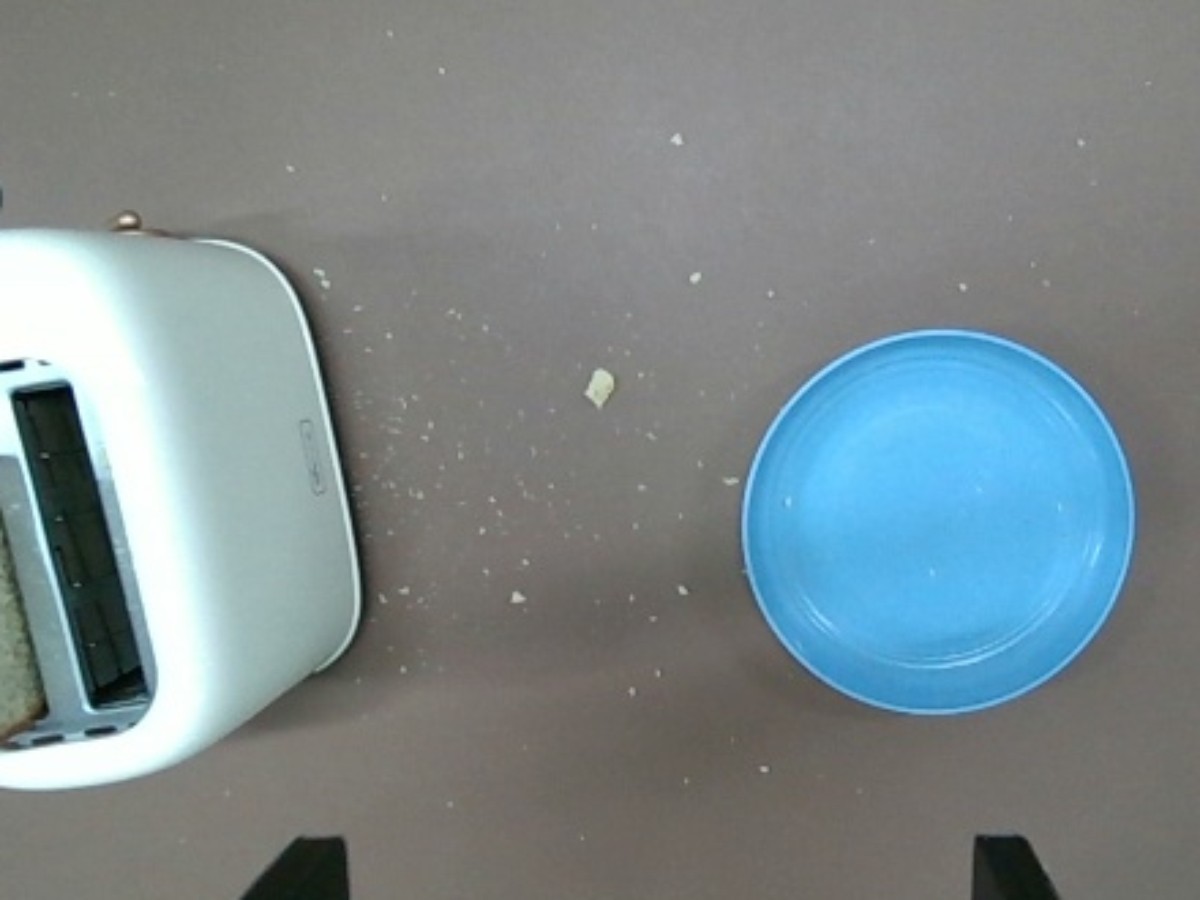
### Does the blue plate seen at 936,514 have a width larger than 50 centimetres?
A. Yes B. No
B.

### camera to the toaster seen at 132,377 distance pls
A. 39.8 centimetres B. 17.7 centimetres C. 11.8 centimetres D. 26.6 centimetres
A.

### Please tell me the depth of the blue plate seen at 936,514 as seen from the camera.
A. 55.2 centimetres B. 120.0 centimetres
A.

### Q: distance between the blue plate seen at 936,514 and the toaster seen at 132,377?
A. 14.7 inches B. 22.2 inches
A.

